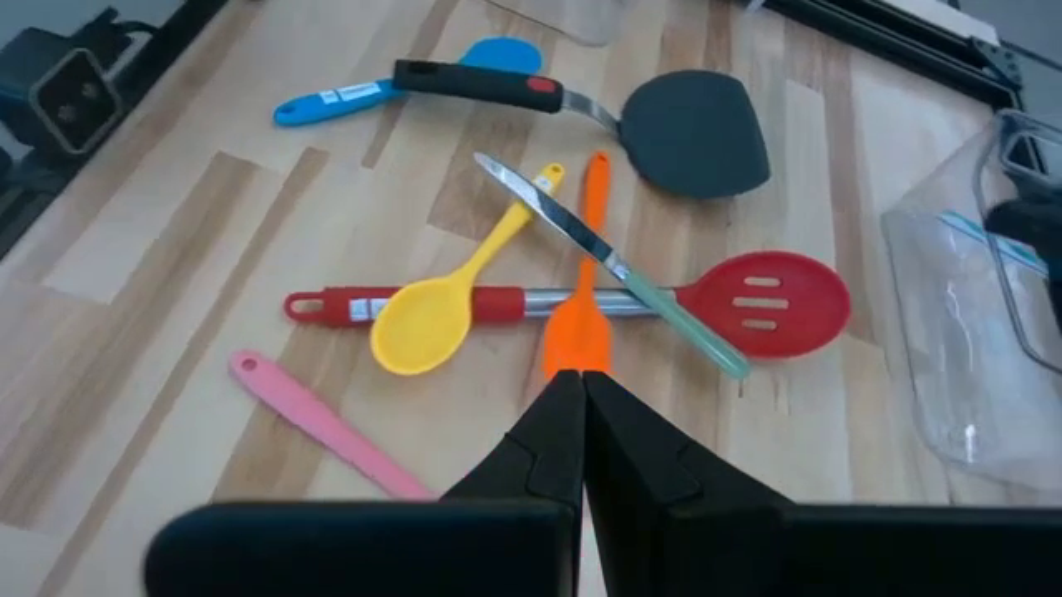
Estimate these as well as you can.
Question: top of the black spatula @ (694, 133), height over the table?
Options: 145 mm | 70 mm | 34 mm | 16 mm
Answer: 34 mm

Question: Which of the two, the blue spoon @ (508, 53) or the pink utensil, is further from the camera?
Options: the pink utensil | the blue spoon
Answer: the blue spoon

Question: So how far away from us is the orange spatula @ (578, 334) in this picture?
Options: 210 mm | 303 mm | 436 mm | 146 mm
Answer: 303 mm

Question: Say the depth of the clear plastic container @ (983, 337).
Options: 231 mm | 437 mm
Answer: 437 mm

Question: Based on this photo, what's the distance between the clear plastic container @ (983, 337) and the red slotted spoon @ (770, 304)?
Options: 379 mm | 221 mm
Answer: 221 mm

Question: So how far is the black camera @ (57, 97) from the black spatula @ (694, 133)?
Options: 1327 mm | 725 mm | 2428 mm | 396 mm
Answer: 396 mm

